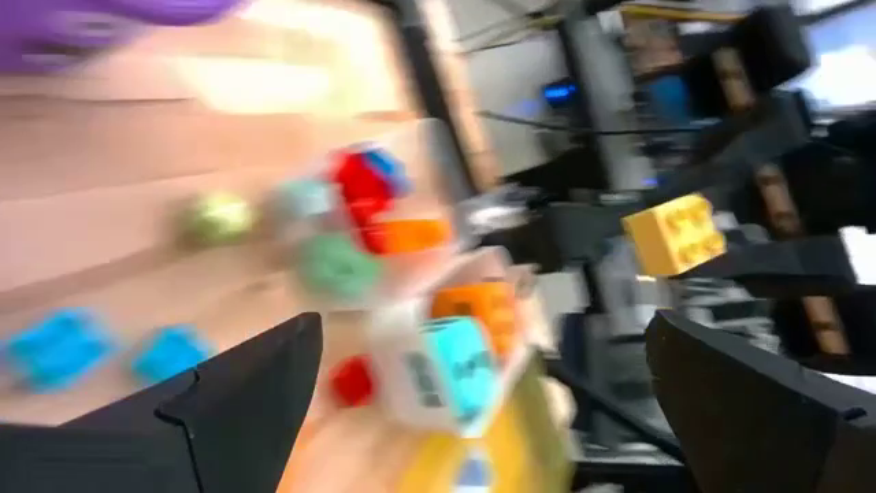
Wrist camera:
the depth at the yellow block at (674, 233) in cm?
=> 19.2 centimeters
how wide would u say the yellow block at (674, 233) is
(in cm)
=> 3.9 centimeters
